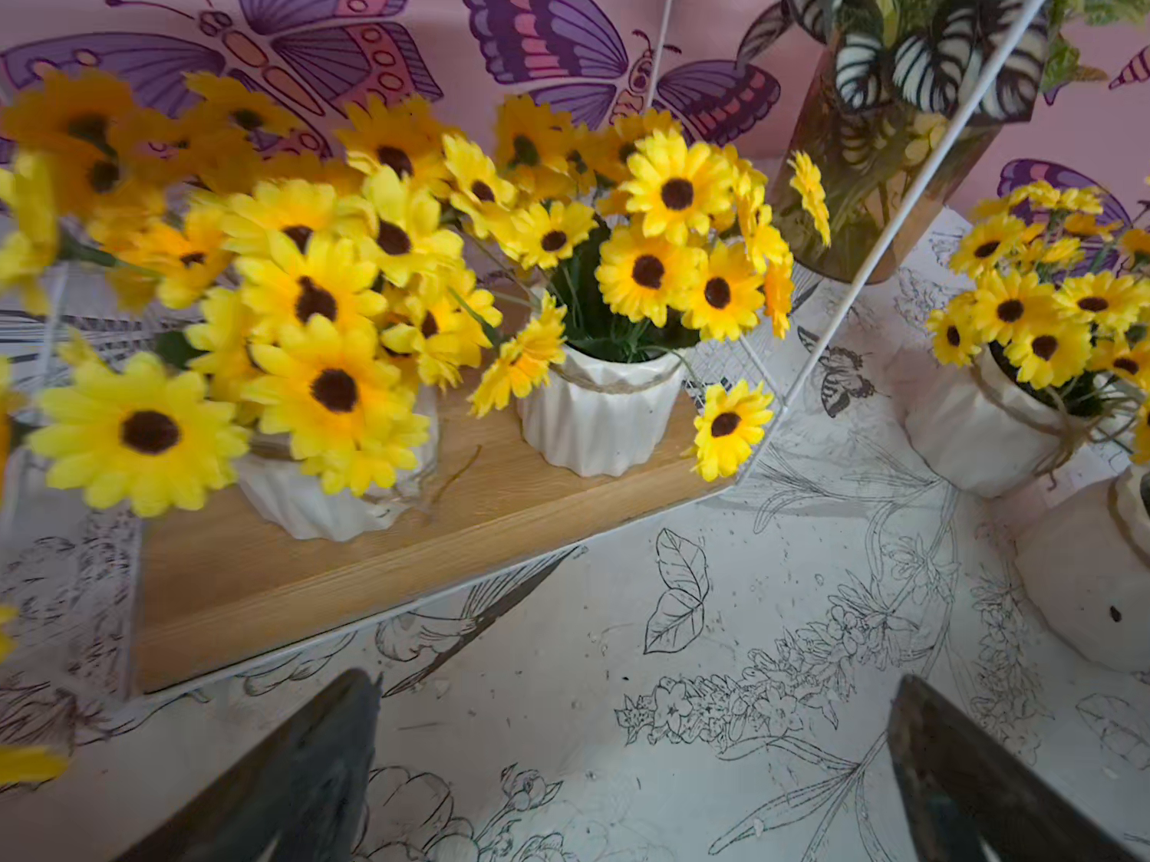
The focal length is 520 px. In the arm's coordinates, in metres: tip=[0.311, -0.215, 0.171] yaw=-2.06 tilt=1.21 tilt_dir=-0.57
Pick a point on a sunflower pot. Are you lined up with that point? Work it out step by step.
Sunflower pot: at (593, 417)
Going straight down, the gripper lands at: (556, 814)
Gap right in the picture ≈ -0.002 m
Gap up in the picture ≈ 0.142 m
Picture right, in the arm's axes = (cos(yaw), sin(yaw)) = (cos(-2.06), sin(-2.06)) = (-0.470, -0.883)
Picture up, in the arm's axes = (-sin(yaw), cos(yaw)) = (0.883, -0.470)
Move = gap right × picture right + gap up × picture up = -0.002 × (-0.470, -0.883) + 0.142 × (0.883, -0.470) = (0.126, -0.065) m
Target = tip + move = (0.311, -0.215) + (0.126, -0.065) = (0.437, -0.280) m
Distance to move = √(0.126² + (-0.065)²) = 0.142 m
Lined up (within 0.02 m)? 0.142 ≥ 0.02, so no
